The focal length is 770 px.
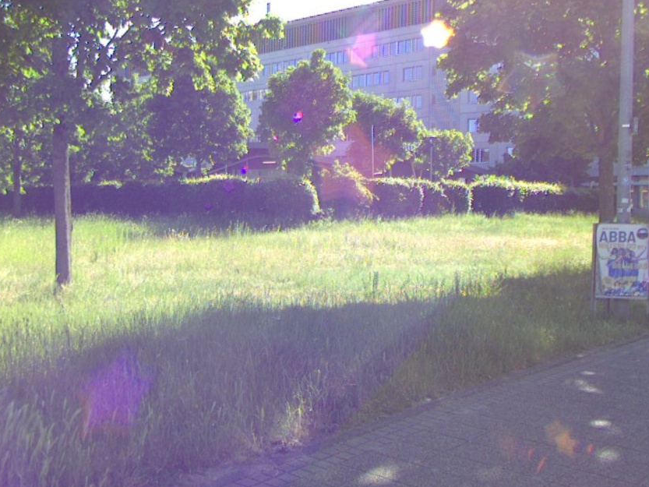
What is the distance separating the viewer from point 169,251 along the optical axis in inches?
682

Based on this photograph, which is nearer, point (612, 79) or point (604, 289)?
point (604, 289)

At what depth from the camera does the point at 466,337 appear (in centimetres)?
705

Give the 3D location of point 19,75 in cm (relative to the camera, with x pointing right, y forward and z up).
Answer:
(-465, 1117, 248)

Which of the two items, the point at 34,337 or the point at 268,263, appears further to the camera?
the point at 268,263

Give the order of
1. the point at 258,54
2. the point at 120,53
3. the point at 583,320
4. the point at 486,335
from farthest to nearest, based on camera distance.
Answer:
the point at 120,53, the point at 258,54, the point at 583,320, the point at 486,335

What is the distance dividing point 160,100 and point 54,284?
3023 centimetres

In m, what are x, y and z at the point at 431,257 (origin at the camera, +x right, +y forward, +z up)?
(2.63, 20.57, -0.34)

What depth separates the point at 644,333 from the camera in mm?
9250

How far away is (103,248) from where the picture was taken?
57.5 ft

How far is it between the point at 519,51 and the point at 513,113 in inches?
42.5

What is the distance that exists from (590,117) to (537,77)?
1.25 metres

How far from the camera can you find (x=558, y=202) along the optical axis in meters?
52.3

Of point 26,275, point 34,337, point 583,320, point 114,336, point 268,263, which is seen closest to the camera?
point 34,337

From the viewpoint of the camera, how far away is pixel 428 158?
48.4m

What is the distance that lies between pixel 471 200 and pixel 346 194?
31.4 ft

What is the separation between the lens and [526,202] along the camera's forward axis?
4878 centimetres

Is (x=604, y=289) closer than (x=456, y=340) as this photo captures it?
No

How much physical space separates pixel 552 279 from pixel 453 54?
4249 millimetres

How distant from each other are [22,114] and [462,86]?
8.52 m

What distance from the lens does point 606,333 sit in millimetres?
8808

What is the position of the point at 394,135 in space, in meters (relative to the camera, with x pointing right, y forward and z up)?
(3.51, 41.56, 5.45)

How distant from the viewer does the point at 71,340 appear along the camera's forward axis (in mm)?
6737
